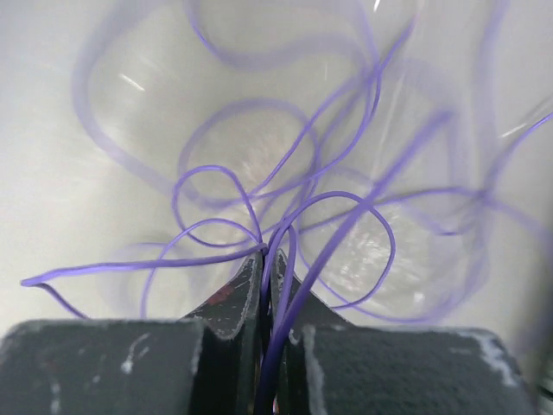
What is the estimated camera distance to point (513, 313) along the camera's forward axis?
8.57 inches

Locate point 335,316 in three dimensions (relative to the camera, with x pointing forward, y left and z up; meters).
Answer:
(0.079, -0.014, -0.025)

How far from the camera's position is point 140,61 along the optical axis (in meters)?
0.205

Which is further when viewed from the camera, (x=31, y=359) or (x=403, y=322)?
(x=403, y=322)

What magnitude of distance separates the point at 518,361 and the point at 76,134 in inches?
12.92

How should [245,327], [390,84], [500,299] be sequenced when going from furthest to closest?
[500,299], [390,84], [245,327]

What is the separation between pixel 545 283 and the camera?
0.212m

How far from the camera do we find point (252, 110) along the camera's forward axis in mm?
206

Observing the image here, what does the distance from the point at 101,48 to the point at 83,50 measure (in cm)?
1.2

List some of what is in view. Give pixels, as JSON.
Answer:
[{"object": "thin purple tangled cables", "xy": [333, 235]}]

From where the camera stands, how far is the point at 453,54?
0.625ft

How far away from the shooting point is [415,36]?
0.190m

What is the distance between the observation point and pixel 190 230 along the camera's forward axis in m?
0.225

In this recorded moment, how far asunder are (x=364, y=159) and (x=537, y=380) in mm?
190

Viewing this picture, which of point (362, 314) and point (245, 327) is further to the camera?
point (362, 314)

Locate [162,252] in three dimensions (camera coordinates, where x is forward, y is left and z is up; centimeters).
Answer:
(22.9, 7.7, -2.9)

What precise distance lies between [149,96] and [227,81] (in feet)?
0.166

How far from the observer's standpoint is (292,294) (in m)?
0.094
